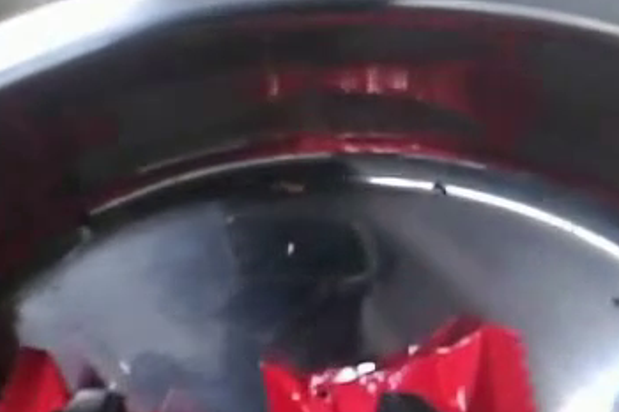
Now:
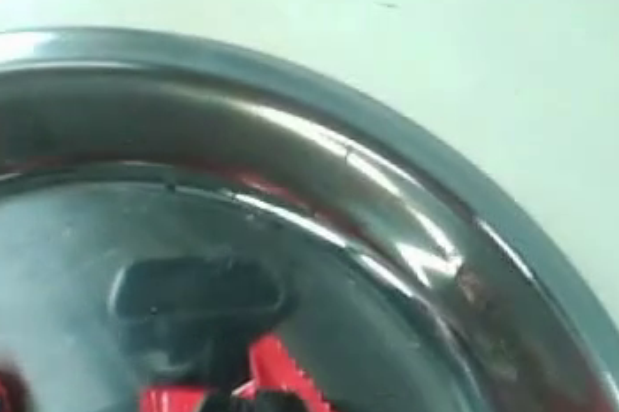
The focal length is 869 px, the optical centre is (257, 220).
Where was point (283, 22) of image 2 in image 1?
out of view
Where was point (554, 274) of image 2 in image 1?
out of view
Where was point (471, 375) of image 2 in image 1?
out of view
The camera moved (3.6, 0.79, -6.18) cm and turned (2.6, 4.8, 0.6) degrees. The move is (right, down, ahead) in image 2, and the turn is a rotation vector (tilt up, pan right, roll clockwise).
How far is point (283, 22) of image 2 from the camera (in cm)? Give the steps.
Match in image 1: out of view, so can't triangulate
Depth ≈ 20.6 cm
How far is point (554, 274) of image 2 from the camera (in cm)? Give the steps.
Match in image 1: out of view, so can't triangulate
Depth ≈ 16.6 cm
